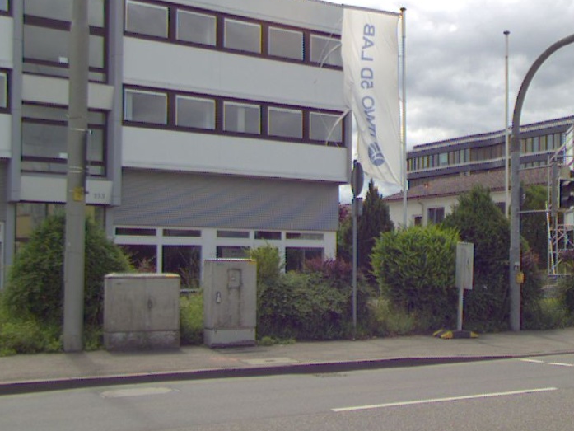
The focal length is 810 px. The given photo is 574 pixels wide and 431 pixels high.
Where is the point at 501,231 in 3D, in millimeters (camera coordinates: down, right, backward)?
(319, 4519, -16723)

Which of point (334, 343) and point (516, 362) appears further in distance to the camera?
point (334, 343)

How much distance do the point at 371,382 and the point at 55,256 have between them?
619 cm

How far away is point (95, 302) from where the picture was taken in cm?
1334

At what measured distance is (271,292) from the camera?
1432cm

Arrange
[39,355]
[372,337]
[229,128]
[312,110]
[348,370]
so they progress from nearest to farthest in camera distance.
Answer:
[348,370] → [39,355] → [372,337] → [229,128] → [312,110]

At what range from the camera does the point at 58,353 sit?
1157cm

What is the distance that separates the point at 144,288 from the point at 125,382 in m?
3.04

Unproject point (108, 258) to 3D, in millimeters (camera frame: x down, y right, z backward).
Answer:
(683, -2900, -13667)

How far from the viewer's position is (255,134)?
3647 cm

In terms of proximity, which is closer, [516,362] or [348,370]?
[348,370]

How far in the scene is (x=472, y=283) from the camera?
1624cm

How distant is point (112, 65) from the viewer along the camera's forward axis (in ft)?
110

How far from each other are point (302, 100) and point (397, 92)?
18.8 meters

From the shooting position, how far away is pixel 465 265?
1488cm

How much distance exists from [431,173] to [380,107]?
1809 inches

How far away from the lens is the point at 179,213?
35.6m

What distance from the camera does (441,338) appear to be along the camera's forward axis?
1384cm

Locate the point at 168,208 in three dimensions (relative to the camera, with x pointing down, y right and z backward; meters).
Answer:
(-0.31, -4.98, -35.37)

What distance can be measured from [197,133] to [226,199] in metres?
3.24

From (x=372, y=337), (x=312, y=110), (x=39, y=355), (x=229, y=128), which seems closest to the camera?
(x=39, y=355)

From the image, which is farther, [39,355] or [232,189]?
[232,189]

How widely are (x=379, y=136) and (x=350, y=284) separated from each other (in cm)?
537
